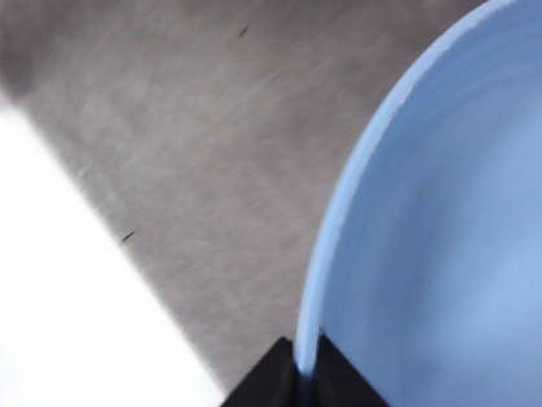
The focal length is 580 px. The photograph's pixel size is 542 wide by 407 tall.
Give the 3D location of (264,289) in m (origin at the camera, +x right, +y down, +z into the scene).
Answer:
(-0.004, 0.051, 0.346)

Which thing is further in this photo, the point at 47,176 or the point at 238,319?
the point at 47,176

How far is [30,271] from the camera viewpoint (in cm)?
38.8

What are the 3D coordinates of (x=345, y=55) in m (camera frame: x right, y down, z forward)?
(0.048, -0.096, 0.380)

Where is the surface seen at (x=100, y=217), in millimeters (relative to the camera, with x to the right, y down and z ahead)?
(-110, 9, 388)

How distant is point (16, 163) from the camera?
1.360 feet

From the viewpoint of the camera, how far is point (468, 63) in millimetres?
163

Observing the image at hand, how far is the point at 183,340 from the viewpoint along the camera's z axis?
35.1 centimetres

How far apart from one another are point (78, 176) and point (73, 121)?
0.041m

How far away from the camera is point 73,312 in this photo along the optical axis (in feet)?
1.223

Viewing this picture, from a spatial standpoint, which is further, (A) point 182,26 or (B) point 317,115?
(A) point 182,26

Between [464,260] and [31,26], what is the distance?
38.5cm

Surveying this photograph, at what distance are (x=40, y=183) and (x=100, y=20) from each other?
0.126 metres

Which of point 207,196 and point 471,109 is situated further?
point 207,196

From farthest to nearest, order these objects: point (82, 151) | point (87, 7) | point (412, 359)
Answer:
point (87, 7), point (82, 151), point (412, 359)

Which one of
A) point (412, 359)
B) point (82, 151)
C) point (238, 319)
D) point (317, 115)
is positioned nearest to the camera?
point (412, 359)

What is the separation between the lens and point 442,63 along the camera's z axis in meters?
0.154

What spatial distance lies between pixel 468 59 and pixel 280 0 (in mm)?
265

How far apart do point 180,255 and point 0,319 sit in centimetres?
12.4

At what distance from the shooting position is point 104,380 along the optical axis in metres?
0.356

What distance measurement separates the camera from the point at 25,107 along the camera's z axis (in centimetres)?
42.6

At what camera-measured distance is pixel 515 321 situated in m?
0.182
